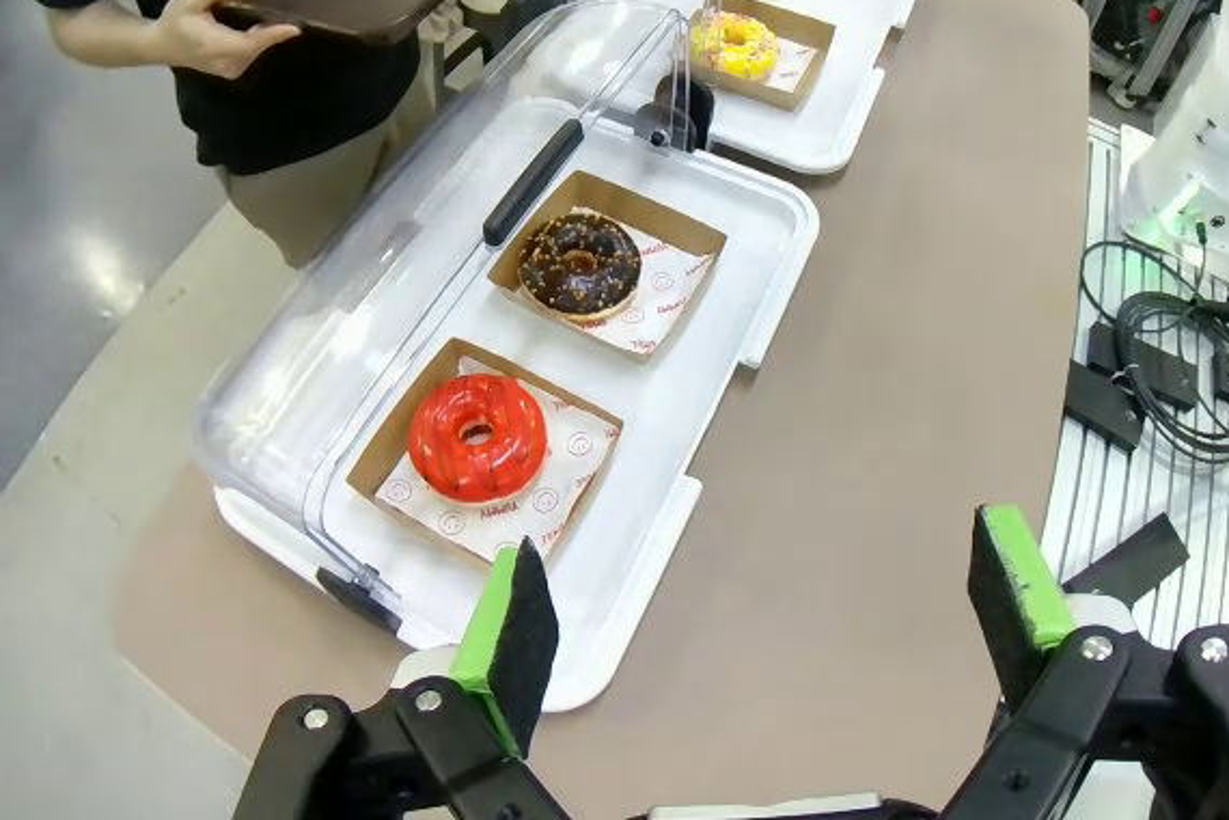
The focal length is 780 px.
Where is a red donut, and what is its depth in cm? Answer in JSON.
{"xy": [477, 441], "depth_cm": 49.7}
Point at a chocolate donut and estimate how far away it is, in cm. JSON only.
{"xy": [583, 264], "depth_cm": 58.6}
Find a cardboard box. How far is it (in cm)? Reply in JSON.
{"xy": [798, 26], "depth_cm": 79.7}
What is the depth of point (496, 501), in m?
0.483
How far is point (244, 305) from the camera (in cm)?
158.3
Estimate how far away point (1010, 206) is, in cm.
71.0
